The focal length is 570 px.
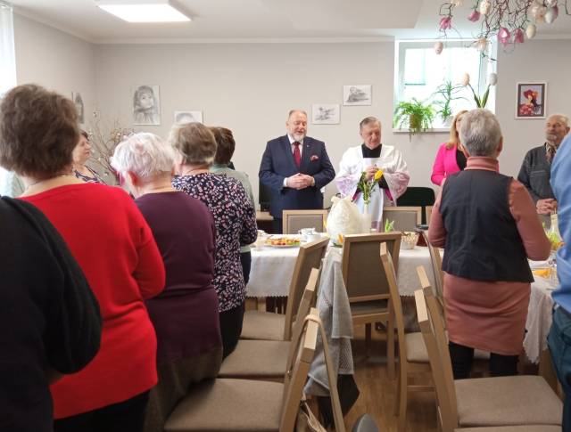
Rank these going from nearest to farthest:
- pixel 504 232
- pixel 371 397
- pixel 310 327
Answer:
1. pixel 310 327
2. pixel 504 232
3. pixel 371 397

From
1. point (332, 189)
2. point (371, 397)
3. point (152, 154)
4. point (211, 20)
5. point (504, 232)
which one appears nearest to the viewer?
point (152, 154)

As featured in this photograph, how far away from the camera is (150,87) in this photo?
731 centimetres

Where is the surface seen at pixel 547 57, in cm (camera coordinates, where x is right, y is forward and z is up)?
(317, 692, 192)

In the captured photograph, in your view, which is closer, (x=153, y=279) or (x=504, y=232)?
(x=153, y=279)

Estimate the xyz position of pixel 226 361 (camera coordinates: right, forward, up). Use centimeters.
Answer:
(-25, 241, -61)

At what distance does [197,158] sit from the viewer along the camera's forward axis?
7.34 feet

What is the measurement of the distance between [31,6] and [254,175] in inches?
124

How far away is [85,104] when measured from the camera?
7.07 metres

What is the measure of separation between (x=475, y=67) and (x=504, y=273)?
18.2 feet

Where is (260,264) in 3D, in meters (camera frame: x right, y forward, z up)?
(-0.15, 3.52, -0.30)

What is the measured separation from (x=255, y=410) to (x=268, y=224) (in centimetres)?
484

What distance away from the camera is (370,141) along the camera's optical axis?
193 inches

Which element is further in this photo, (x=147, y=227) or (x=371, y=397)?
(x=371, y=397)

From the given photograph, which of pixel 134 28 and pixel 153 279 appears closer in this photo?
pixel 153 279

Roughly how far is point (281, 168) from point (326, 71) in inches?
98.8

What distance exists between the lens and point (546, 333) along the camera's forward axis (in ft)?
8.29

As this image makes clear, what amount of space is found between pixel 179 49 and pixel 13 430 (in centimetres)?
680

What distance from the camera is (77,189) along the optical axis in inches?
55.0

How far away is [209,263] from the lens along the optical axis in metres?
1.97

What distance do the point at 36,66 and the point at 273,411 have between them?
5.22 meters

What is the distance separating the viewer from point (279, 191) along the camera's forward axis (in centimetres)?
505

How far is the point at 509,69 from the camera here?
6.97 metres
